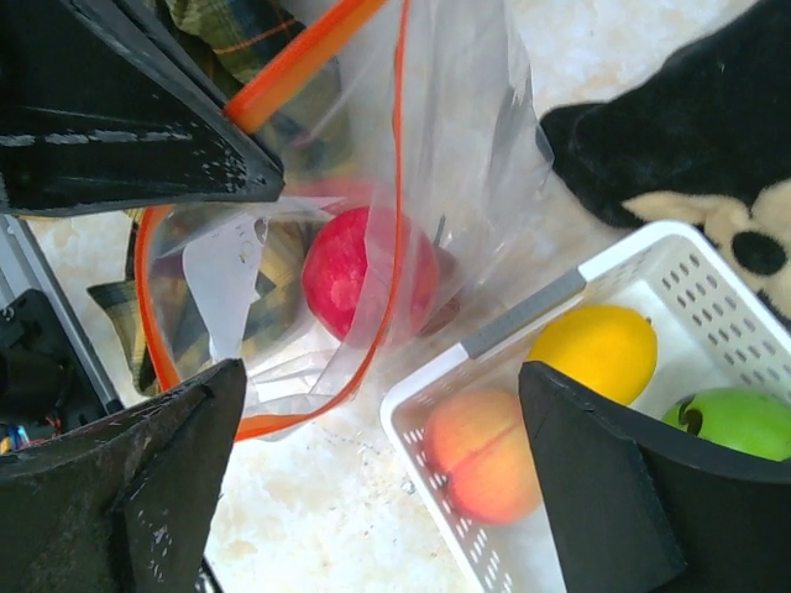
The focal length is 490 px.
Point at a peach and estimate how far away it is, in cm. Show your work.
Location: (476, 441)
Edge pixels: (464, 392), (495, 524)
Size in pixels = √((495 - 464)² + (524 - 392)²) = 136 px
Actual size ≈ 7.7 cm
Depth = focal length × actual size / size in pixels = 490 × 7.7 / 136 = 27.7 cm
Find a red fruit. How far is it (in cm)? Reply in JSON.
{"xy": [336, 262], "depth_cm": 25.5}
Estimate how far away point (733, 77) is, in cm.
22.8
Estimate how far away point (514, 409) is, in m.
0.29
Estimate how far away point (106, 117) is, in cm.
13.4
